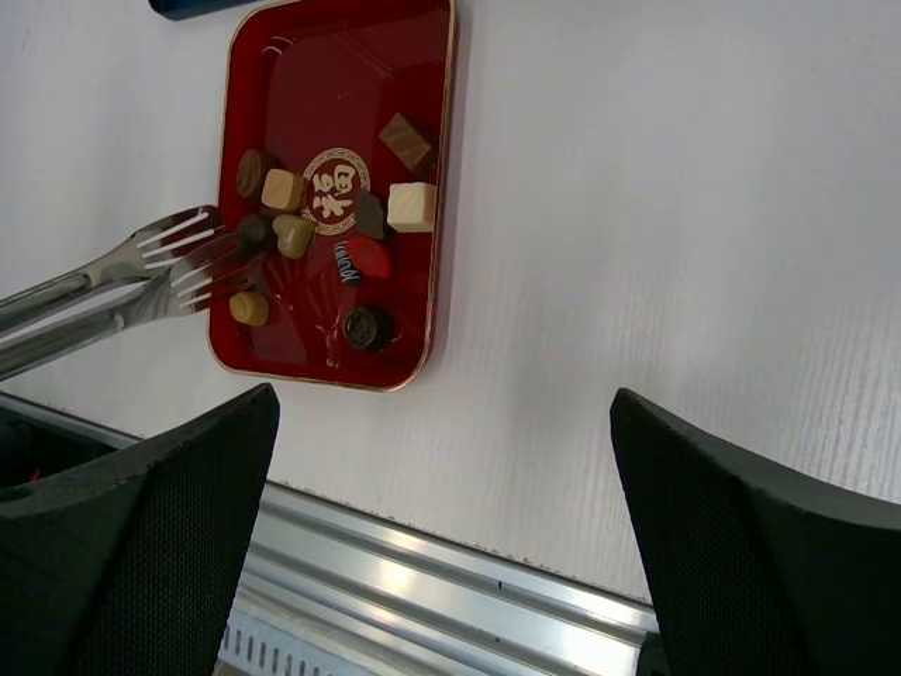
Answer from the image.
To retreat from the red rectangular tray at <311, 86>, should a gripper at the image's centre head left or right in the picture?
right

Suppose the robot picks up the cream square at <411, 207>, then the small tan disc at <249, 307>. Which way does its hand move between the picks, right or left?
left

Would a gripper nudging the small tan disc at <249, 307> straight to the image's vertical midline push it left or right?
right

